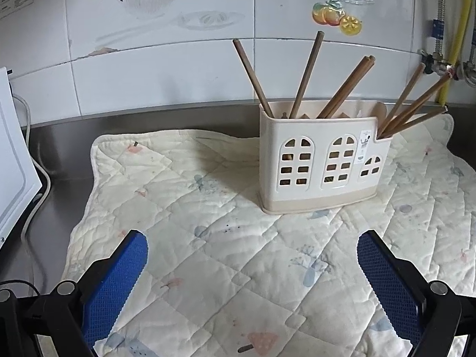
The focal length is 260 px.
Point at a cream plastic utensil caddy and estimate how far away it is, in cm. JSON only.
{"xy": [314, 163], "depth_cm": 32.7}
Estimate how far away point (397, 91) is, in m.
0.48
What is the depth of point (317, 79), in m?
0.45
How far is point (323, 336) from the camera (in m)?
0.20
